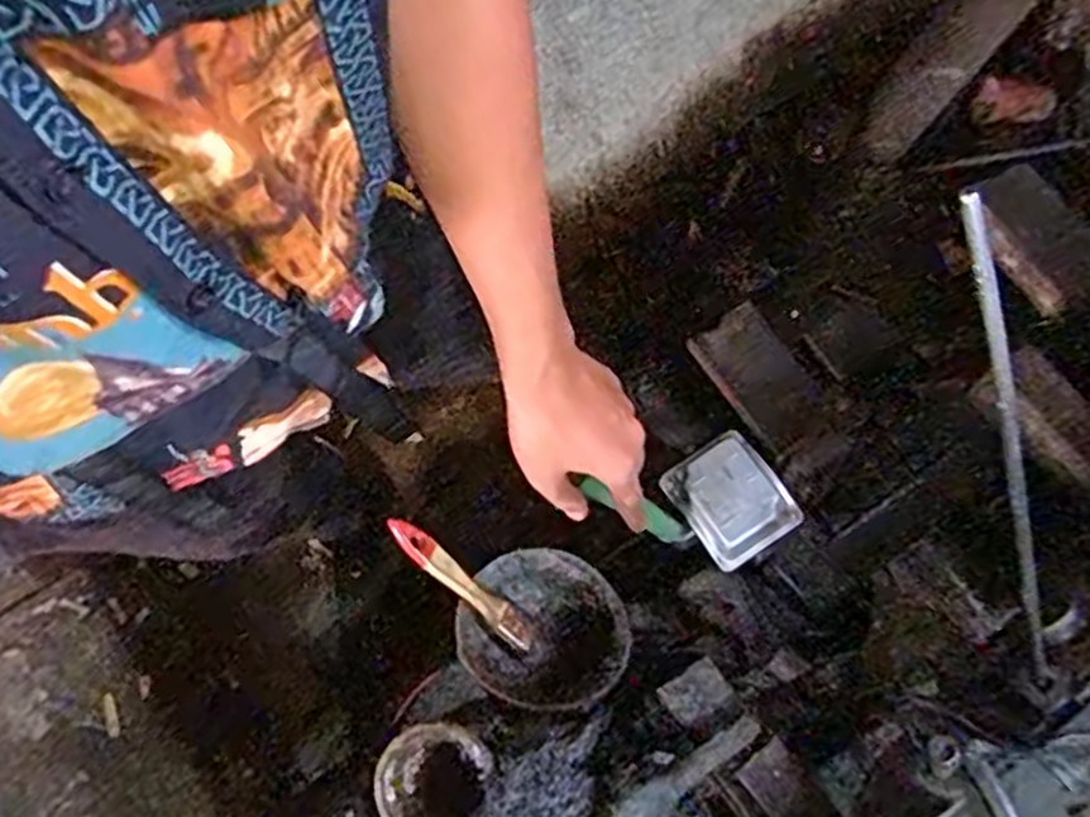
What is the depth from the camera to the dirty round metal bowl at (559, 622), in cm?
65.2
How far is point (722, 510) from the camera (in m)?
0.624
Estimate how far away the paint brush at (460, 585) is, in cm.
63.7
